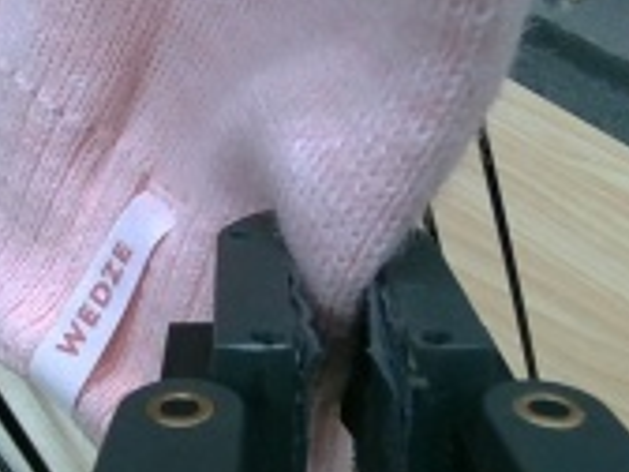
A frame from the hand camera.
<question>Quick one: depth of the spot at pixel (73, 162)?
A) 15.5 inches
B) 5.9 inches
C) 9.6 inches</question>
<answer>B) 5.9 inches</answer>
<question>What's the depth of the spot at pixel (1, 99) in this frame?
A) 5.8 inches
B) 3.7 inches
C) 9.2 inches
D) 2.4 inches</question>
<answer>A) 5.8 inches</answer>
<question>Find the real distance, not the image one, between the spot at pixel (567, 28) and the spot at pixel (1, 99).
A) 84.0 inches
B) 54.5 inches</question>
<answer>B) 54.5 inches</answer>
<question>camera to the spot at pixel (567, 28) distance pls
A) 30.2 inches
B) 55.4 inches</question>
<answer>B) 55.4 inches</answer>
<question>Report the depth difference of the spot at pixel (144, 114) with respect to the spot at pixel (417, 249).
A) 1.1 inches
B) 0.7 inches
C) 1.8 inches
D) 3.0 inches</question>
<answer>C) 1.8 inches</answer>
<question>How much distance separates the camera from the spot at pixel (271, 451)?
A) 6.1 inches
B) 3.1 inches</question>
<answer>B) 3.1 inches</answer>
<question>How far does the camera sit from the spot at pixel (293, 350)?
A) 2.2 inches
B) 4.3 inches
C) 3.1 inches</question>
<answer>C) 3.1 inches</answer>
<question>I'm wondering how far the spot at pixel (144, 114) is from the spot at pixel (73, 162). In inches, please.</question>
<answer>0.7 inches</answer>
